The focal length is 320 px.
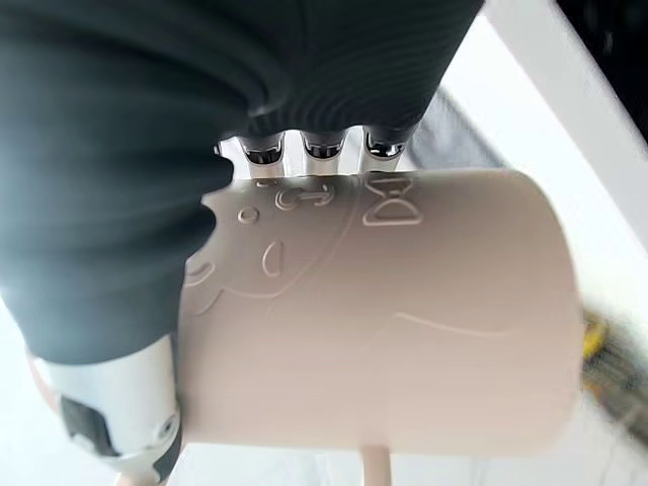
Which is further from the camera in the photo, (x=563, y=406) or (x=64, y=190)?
(x=563, y=406)

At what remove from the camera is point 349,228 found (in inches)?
3.59

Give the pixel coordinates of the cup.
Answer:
(385, 315)

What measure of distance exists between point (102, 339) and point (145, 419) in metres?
0.024

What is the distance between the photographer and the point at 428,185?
0.097 m

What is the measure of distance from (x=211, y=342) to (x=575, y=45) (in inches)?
12.07

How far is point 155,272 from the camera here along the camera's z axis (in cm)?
6.0

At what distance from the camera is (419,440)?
89 millimetres

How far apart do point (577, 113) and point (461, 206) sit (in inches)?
9.36

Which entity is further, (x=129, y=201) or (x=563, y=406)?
(x=563, y=406)

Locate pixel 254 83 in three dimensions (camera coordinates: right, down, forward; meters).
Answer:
(-0.010, -0.033, 0.060)

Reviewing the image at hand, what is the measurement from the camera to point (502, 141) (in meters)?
0.345

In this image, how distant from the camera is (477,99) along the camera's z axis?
32.7 centimetres

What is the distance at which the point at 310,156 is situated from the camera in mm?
130

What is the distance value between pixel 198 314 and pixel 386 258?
0.054 metres

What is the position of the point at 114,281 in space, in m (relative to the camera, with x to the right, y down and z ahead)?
(-0.034, 0.004, 0.056)

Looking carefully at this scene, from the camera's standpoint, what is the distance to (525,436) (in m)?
0.084

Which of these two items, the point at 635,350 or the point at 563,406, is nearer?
the point at 563,406
